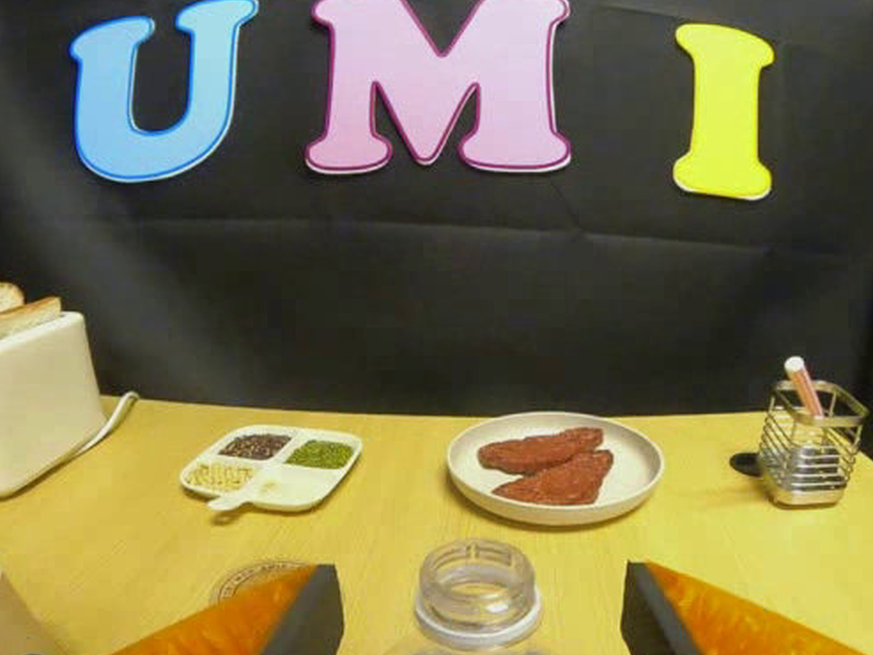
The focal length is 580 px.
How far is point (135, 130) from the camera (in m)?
0.664
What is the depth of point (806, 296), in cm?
79.0
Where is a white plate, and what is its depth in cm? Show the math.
Pixel: (633, 475)
Edges: (448, 468), (663, 468)
Span in the image = 663 − 448 = 215 px
True span ≈ 19.0 cm
Depth = focal length × true span ÷ span in the image = 580 × 19.0 ÷ 215 = 51.3 cm
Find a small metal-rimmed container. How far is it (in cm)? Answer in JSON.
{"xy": [806, 452], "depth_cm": 41.7}
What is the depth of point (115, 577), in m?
0.319
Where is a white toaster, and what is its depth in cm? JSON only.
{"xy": [4, 395], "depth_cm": 40.0}
